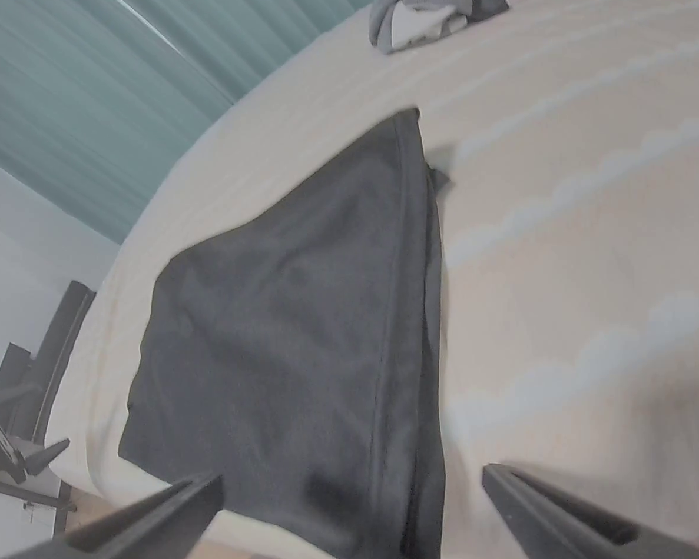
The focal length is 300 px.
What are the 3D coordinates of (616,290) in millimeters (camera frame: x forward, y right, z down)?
(93, 101, 1)

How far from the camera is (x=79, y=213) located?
76.59 inches

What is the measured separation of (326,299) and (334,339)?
2.5 centimetres

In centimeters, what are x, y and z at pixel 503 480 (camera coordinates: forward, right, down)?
(7.3, 4.7, 5.8)

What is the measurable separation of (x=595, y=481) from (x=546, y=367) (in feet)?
0.141

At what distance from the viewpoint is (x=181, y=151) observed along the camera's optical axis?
1.736 metres

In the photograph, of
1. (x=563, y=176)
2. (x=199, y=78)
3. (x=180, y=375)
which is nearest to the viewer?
(x=563, y=176)

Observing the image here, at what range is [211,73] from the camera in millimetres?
1391

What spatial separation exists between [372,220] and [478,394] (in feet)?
0.355

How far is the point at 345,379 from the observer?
131 millimetres

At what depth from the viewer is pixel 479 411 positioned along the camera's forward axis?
4.00 inches

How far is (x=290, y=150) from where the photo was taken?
1.216 ft

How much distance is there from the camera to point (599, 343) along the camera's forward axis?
8.9 cm

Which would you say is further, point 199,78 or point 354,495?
point 199,78

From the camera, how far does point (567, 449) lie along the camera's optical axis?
0.257 ft

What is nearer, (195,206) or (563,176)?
(563,176)

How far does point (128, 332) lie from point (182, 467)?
0.361 m

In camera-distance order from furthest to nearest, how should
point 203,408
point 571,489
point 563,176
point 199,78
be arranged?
point 199,78 > point 203,408 > point 563,176 > point 571,489

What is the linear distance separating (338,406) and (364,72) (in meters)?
0.443

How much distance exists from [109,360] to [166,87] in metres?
1.674

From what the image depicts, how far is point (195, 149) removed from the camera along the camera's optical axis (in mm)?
1169

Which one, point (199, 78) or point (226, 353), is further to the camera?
point (199, 78)

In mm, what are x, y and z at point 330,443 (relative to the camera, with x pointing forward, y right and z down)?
(118, -8, 69)
